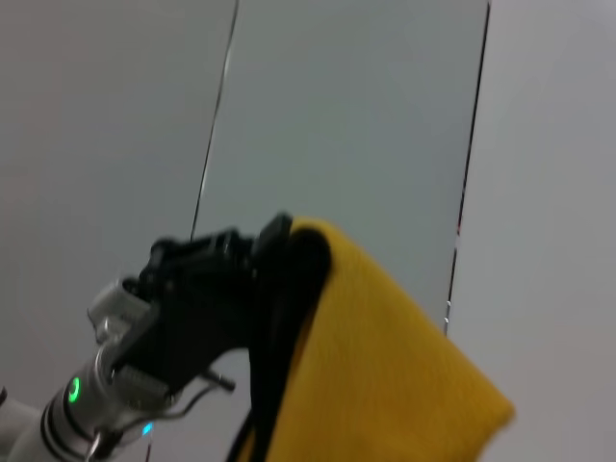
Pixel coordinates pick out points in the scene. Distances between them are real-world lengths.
What's the distance between the spot at 62,45 and the spot at 247,183? Tell me briefly. Approximately 27.5 centimeters.
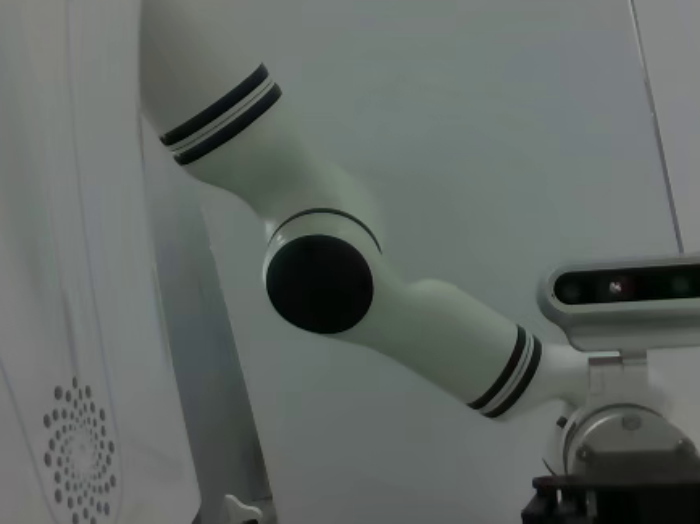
What's the distance between the spot at 599,0 and the spot at 371,141? Tell me briefly. Approximately 21.7 centimeters.
